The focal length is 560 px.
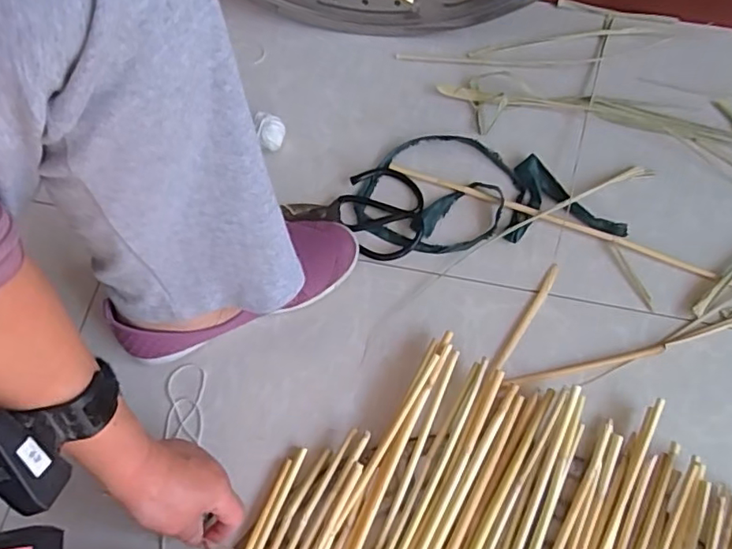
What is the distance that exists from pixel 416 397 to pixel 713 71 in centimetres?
50.8

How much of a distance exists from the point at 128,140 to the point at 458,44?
487 mm

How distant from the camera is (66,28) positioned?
0.773 feet

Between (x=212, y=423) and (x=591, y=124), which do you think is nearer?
(x=212, y=423)

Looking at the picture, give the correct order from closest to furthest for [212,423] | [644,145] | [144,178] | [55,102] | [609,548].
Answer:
[55,102]
[144,178]
[609,548]
[212,423]
[644,145]

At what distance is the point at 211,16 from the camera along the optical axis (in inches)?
11.14

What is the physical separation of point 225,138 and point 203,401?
1.001ft

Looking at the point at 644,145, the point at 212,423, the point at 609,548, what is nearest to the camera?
the point at 609,548

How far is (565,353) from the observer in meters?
0.55

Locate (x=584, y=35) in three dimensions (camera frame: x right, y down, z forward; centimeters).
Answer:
(26.0, -28.5, 66.2)

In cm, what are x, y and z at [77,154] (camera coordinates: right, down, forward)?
(-14.7, -6.2, 29.5)

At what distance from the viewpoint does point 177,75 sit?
27.9cm

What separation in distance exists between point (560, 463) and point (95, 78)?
45.9cm

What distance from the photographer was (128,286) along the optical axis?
1.484ft

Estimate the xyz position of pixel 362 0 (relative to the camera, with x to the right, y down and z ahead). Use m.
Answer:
(-0.004, -0.315, 0.649)

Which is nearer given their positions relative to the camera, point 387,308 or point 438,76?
point 387,308

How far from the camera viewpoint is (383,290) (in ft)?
1.92

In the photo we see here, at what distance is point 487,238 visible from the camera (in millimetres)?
592

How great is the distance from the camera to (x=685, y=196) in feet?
1.94

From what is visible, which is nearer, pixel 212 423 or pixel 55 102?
pixel 55 102

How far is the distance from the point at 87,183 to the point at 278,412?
304 millimetres

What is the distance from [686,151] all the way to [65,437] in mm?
643

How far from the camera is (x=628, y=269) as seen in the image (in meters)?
0.57
